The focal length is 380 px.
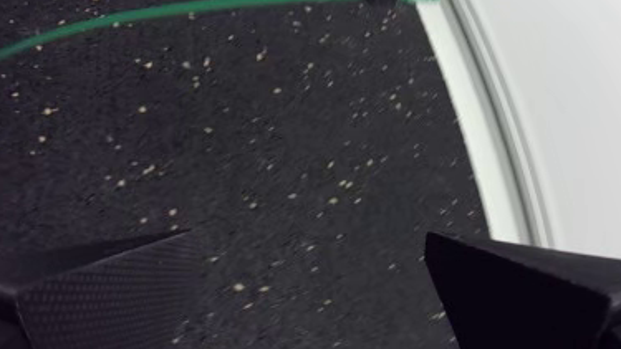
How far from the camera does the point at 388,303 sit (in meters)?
0.320

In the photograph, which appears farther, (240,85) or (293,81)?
(293,81)

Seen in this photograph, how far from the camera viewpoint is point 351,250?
318 mm

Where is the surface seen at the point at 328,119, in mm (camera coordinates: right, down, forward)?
(17, -50, 343)

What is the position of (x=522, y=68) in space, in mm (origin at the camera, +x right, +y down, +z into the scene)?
(306, -148, 466)

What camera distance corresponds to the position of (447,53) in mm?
488

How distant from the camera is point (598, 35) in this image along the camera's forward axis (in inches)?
13.86

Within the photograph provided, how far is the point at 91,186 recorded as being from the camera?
0.234m

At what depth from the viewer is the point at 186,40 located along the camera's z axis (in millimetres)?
295

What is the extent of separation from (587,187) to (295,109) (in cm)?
39.2

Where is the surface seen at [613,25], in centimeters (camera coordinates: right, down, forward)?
(38.1, -17.7, 33.0)

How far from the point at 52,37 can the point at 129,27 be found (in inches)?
2.73

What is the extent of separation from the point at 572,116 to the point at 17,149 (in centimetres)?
59.6

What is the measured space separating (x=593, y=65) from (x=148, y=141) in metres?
0.508

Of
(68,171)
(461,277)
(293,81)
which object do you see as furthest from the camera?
(293,81)

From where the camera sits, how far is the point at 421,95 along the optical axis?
1.358ft

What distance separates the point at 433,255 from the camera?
0.347ft

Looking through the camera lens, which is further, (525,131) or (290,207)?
(525,131)

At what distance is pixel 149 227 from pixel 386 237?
0.205 metres

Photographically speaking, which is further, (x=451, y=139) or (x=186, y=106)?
(x=451, y=139)

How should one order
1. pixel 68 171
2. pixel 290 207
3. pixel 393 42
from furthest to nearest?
1. pixel 393 42
2. pixel 290 207
3. pixel 68 171

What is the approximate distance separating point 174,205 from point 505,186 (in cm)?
42.2

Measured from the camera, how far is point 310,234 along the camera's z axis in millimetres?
305
